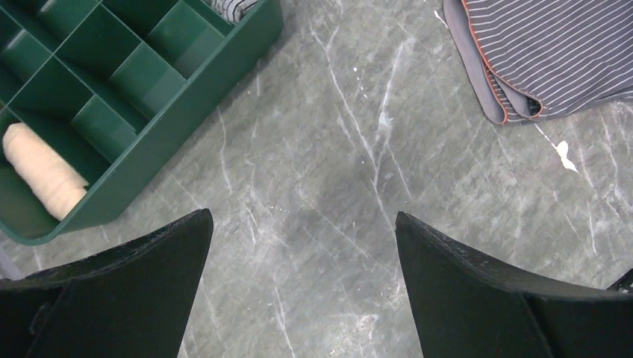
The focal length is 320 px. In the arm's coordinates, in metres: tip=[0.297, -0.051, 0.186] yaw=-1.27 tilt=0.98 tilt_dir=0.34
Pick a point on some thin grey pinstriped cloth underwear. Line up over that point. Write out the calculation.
Thin grey pinstriped cloth underwear: at (546, 48)
Going straight down, the gripper lands at: (320, 214)
Offset right in the image ≈ 0.225 m
Offset up in the image ≈ 0.168 m
Image right, in the arm's axes = (cos(yaw), sin(yaw)) = (cos(-1.27), sin(-1.27)) = (0.296, -0.955)
Image up, in the arm's axes = (-sin(yaw), cos(yaw)) = (0.955, 0.296)
Move = offset right · image right + offset up · image up = 0.225 · (0.296, -0.955) + 0.168 · (0.955, 0.296) = (0.227, -0.165) m
New position = tip + move = (0.297, -0.051) + (0.227, -0.165) = (0.524, -0.216) m
Distance to move = √(0.227² + (-0.165)²) = 0.281 m
Lined up already (within 0.02 m)? 0.281 ≥ 0.02, so no
